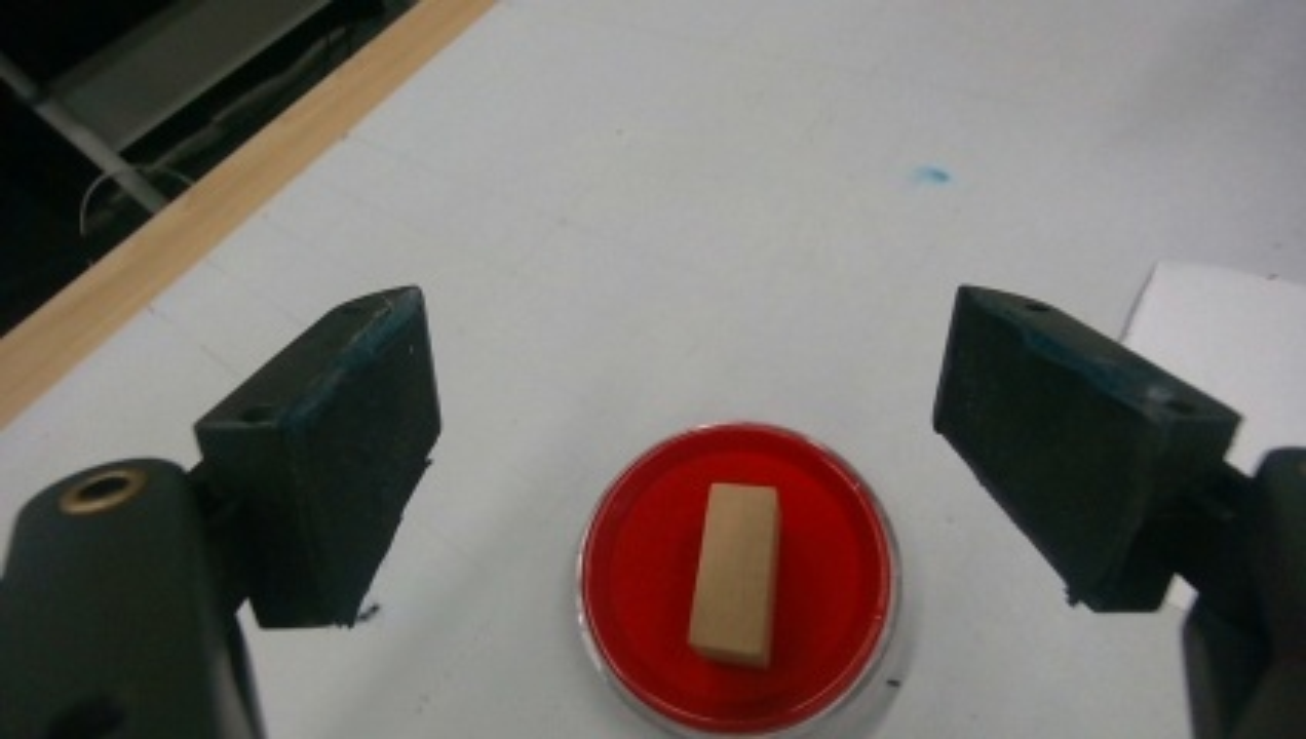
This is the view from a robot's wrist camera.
Q: Tell me how long the wooden block at (740, 524) is, end to end.
A: 36 mm
Q: How wide does the hand have to open to take the wooden block at (740, 524)?
A: 16 mm
Q: Camera-to-wooden block at (740, 524) range?
A: 144 mm
